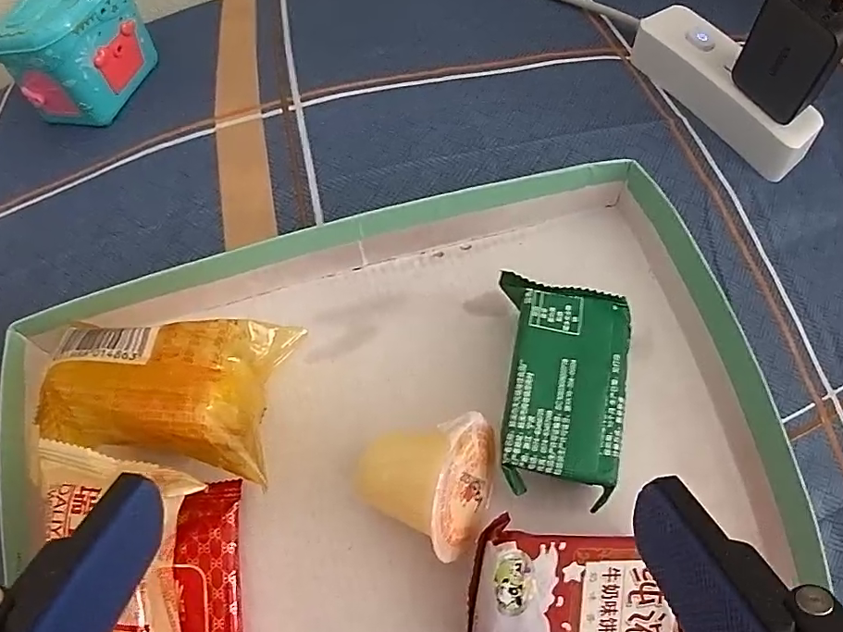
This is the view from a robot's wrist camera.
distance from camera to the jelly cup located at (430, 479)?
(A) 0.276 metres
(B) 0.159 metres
(B) 0.159 metres
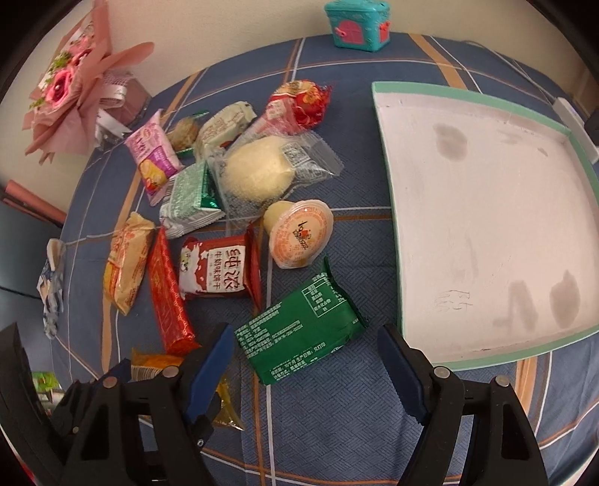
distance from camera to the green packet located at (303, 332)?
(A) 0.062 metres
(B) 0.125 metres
(B) 0.125 metres
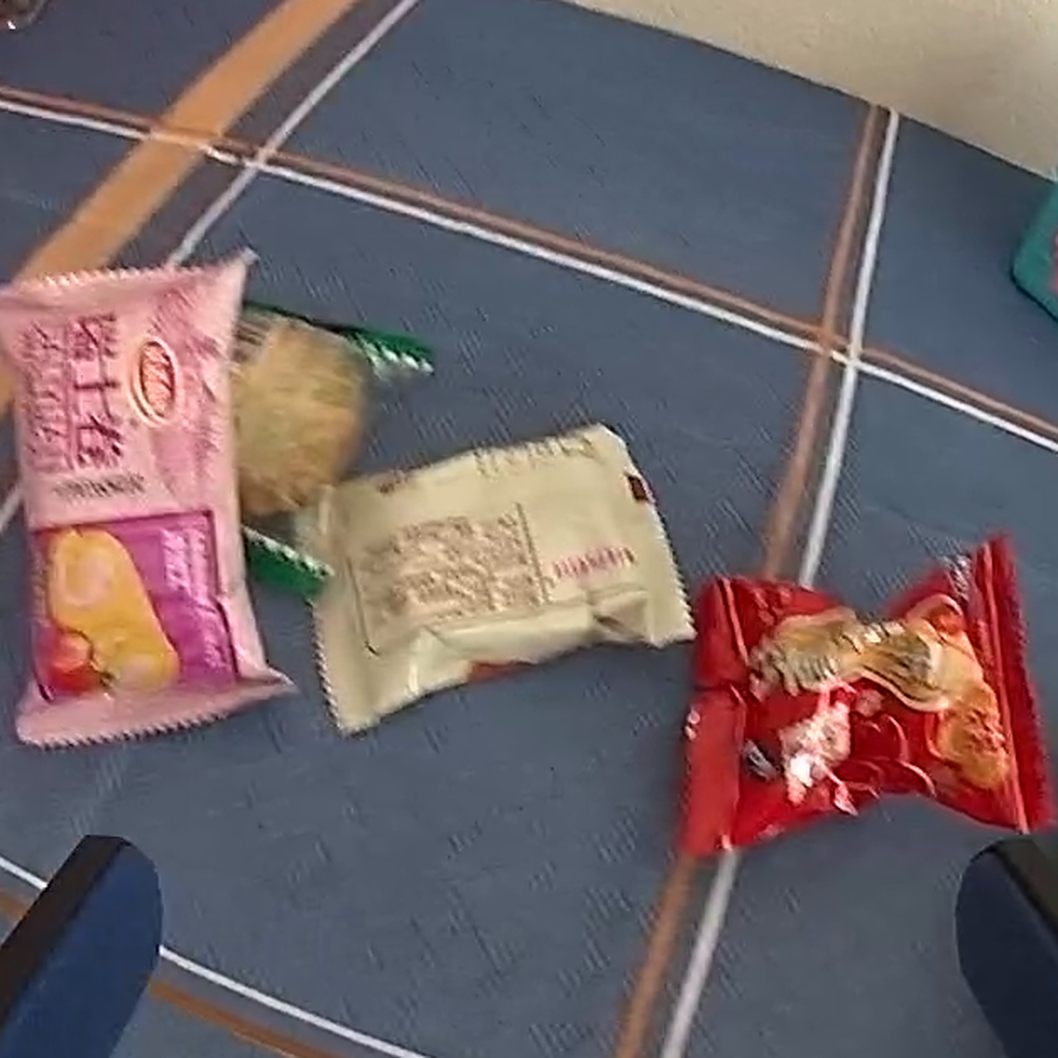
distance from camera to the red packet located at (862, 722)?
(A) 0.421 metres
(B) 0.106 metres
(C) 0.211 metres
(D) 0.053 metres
(C) 0.211 metres
